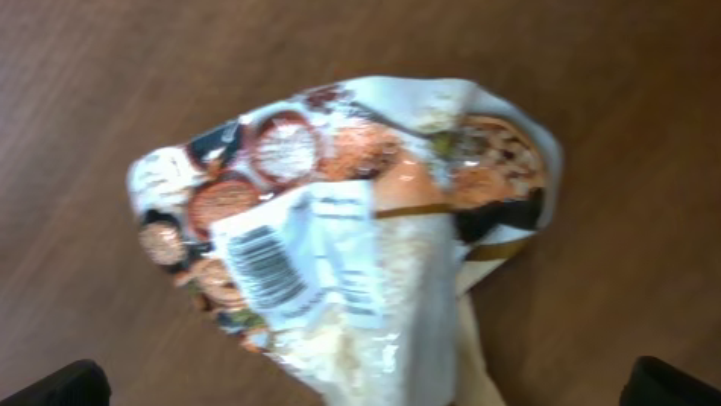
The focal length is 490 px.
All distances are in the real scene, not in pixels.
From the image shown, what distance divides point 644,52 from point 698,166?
0.048 metres

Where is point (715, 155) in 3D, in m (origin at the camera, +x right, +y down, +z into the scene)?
(0.127, -0.017, 0.169)

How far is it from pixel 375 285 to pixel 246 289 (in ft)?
0.122

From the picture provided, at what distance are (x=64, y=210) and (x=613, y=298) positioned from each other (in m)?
0.199

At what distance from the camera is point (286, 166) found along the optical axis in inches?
5.22

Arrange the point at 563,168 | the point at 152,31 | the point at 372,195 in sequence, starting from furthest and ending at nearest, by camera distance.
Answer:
the point at 563,168 > the point at 152,31 > the point at 372,195

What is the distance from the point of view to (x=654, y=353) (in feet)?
0.644

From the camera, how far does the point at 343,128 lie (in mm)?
129

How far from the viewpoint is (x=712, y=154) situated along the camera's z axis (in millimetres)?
169

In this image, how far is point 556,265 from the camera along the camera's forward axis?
0.180 metres

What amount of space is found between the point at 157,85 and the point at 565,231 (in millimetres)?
145

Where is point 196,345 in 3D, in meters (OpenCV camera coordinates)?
(-0.060, 0.052, 0.182)

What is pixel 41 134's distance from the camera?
15.5 centimetres

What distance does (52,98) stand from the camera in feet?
0.498

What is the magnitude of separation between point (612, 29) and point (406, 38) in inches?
2.61

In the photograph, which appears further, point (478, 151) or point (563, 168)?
point (563, 168)

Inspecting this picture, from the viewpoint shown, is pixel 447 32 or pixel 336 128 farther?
pixel 447 32

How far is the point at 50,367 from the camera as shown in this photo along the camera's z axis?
0.181 metres

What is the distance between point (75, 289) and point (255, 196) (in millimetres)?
85

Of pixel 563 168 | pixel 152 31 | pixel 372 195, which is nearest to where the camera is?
pixel 372 195

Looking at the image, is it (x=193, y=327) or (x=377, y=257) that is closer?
(x=377, y=257)

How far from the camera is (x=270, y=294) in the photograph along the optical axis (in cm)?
14.1

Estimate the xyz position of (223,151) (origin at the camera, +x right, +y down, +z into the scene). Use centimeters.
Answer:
(-3.8, -1.4, 13.9)
